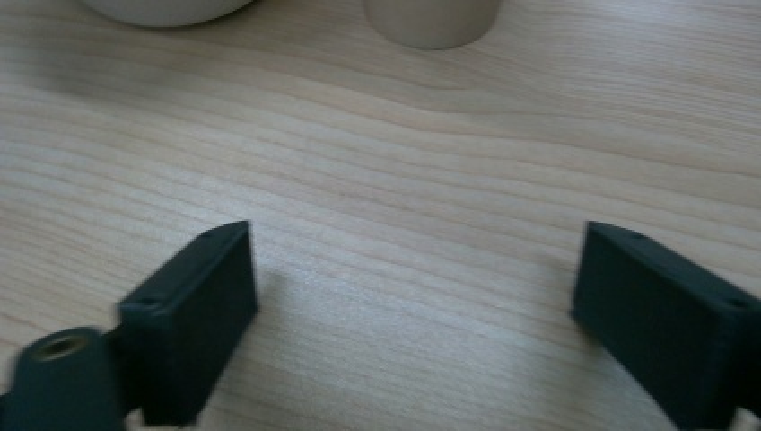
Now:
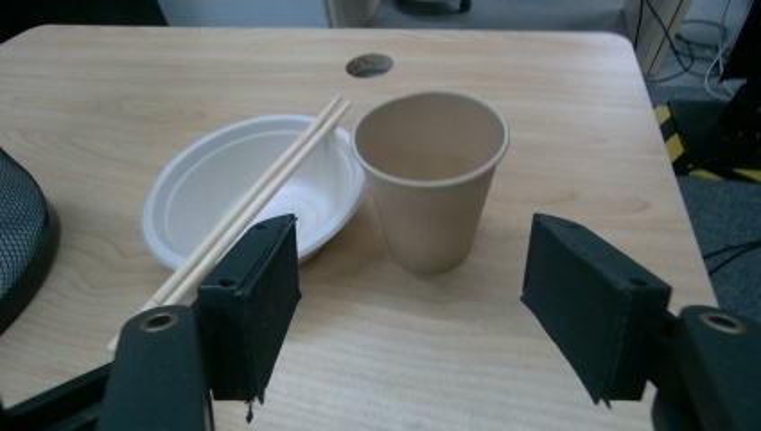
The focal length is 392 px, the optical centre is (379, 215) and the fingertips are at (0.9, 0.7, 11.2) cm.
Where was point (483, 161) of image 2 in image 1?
out of view
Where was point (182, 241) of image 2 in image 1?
out of view
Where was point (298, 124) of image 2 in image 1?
out of view
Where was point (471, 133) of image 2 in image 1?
out of view
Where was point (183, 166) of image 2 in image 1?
out of view
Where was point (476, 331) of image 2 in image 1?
[491, 131]
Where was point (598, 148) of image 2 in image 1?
out of view
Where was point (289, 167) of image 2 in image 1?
out of view
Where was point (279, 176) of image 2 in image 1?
out of view
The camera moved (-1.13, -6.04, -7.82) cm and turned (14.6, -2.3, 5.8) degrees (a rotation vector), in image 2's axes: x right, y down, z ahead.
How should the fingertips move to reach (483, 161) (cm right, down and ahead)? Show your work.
Match in image 1: out of view, so can't triangulate
Depth ≈ 21.2 cm
Right of the camera = (x − centre x) × depth / focal length = (483 − 379) × 21.2 / 392 = 5.6 cm
Down from the camera = (y − centre y) × depth / focal length = (161 − 215) × 21.2 / 392 = -2.9 cm
Offset = (right, down, depth) − fingertips = (5.6, -2.9, 21.2) − (0.9, 0.7, 11.2) = (4.7, -3.6, 10.0) cm
If I closed now, would that point be between the fingertips? no
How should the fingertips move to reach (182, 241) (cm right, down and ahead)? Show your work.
Match in image 1: out of view, so can't triangulate
Depth ≈ 23.5 cm
Right of the camera = (x − centre x) × depth / focal length = (182 − 379) × 23.5 / 392 = -11.8 cm
Down from the camera = (y − centre y) × depth / focal length = (241 − 215) × 23.5 / 392 = 1.6 cm
Offset = (right, down, depth) − fingertips = (-11.8, 1.6, 23.5) − (0.9, 0.7, 11.2) = (-12.7, 0.9, 12.3) cm
If I closed now, would that point be between the fingertips? no
